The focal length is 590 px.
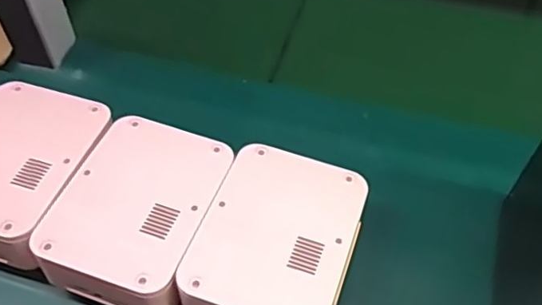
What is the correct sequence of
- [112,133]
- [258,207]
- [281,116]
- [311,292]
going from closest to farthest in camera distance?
1. [311,292]
2. [258,207]
3. [112,133]
4. [281,116]

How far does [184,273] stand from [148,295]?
0.025m

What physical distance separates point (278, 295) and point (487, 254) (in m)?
0.174

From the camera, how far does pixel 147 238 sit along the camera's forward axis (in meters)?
0.384

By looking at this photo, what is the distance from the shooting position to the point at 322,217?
1.292ft

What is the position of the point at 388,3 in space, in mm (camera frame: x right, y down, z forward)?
(129, -164, 637)

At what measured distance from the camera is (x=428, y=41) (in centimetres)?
62.0

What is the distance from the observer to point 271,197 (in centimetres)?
40.2

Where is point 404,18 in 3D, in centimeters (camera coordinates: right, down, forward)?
(14.5, -14.6, 62.9)

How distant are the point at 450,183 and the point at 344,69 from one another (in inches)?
6.62

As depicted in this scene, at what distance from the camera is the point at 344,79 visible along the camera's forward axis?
0.572 metres

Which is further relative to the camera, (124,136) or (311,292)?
(124,136)

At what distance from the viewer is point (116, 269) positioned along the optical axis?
14.52 inches

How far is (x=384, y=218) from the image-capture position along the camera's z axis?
0.458 meters

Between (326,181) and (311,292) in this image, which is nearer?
(311,292)

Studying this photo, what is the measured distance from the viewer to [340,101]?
1.762 feet

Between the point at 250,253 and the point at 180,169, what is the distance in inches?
3.26

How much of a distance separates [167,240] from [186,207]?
0.028m

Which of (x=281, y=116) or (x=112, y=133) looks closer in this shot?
(x=112, y=133)

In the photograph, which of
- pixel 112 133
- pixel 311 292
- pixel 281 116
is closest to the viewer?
pixel 311 292

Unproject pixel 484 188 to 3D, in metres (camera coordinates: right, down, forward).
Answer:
(0.172, 0.029, 0.467)

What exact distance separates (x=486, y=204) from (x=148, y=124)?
0.885 ft

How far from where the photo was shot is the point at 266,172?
16.40 inches
